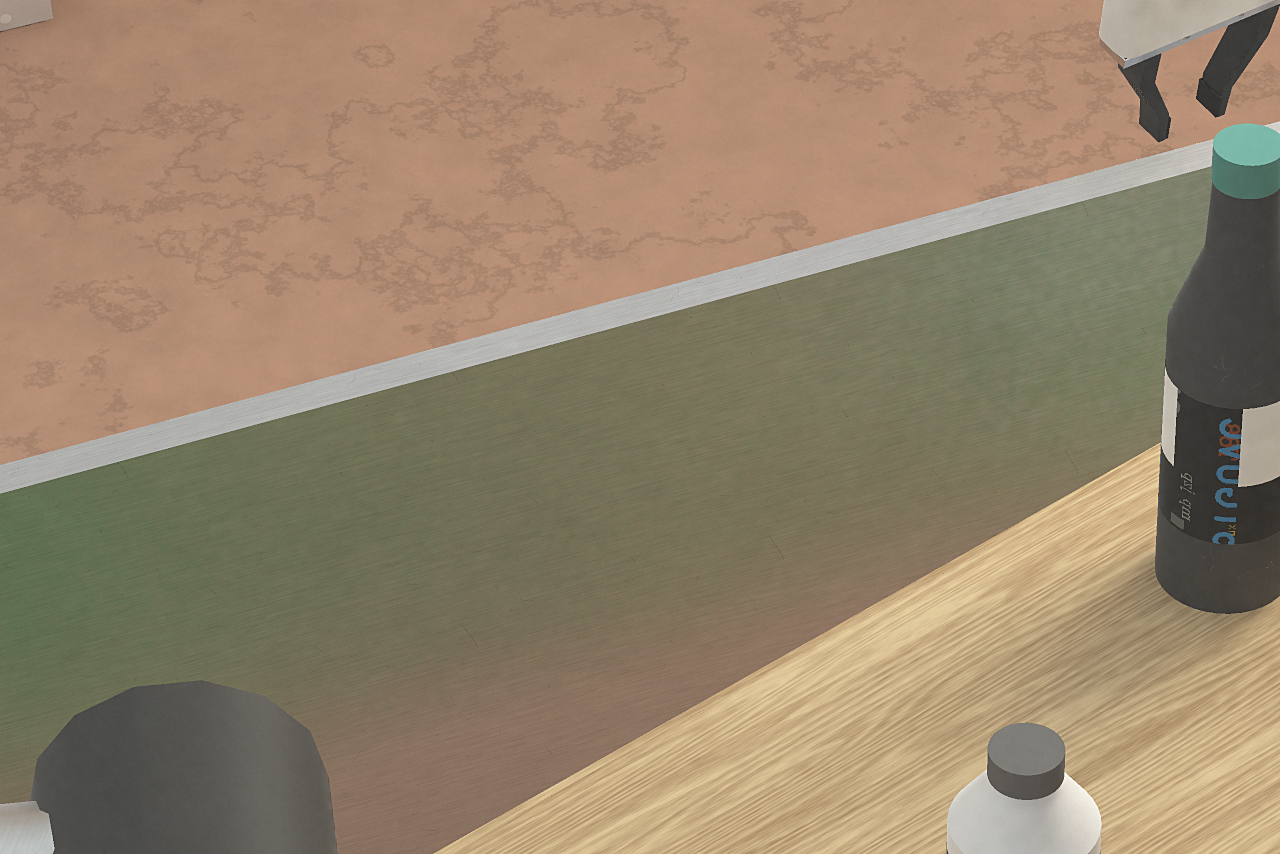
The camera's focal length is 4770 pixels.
Operator: Give me the range from the camera to the bottle at (1226,393). (in feet)
Robot: 6.6 ft
Operator: distance camera the surface at (1177,595)
(in feet)
Robot: 6.9 ft
Operator: What's the z-distance of the surface at (1006,603) from the camera in feet?
Robot: 6.9 ft
Operator: Would the surface at (927,653) be more than 4.3 ft from the camera in this shot? (yes/no)
Robot: yes
Operator: I'm checking: the surface at (863,525) further than 4 ft from the camera? (yes/no)
Robot: yes
Operator: What distance separates the surface at (325,667) from the camera in feet?
Robot: 7.6 ft
Operator: Give me the depth of the surface at (957,552). (in feet)
Robot: 8.0 ft
Operator: Tell me how far it is between the surface at (927,653) and the bottle at (1226,393). (in feet)
Robot: 0.6 ft
